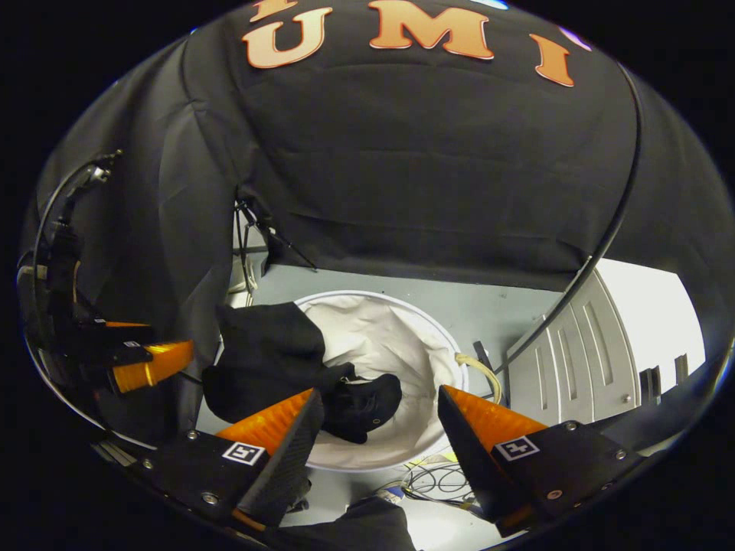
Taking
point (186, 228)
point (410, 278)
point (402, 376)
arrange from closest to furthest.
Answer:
1. point (402, 376)
2. point (186, 228)
3. point (410, 278)

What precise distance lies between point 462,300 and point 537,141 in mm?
739

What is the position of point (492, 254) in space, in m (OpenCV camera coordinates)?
(0.486, -0.095, 0.862)

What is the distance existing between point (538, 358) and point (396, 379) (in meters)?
0.377

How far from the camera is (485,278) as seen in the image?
93.5cm

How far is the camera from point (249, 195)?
0.851 meters

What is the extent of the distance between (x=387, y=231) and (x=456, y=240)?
0.264 metres

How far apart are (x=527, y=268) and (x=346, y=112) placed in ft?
3.119

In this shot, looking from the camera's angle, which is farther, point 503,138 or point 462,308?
point 462,308

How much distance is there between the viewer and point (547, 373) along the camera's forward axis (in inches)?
16.70

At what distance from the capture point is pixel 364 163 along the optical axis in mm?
726

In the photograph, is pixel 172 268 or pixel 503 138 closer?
pixel 503 138

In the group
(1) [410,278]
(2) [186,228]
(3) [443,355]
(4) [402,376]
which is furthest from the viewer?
(1) [410,278]

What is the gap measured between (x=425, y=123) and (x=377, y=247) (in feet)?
1.830

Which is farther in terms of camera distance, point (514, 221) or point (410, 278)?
point (410, 278)

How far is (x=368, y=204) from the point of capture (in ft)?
2.738

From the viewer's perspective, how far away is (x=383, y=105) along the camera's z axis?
1.869ft

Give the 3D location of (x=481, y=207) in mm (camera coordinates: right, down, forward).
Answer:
(389, -269, 744)

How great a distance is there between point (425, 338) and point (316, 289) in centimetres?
70.2

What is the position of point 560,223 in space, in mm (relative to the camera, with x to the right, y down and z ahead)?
(724, -227, 690)

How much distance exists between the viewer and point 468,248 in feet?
2.857

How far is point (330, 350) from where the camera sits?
0.498 metres

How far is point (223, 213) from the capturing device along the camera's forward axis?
33.34 inches
